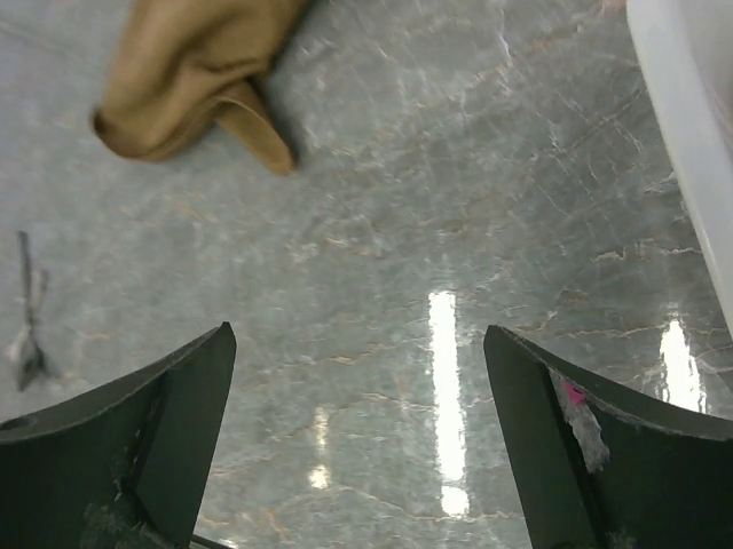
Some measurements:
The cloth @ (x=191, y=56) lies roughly 32 cm from the fingertips.
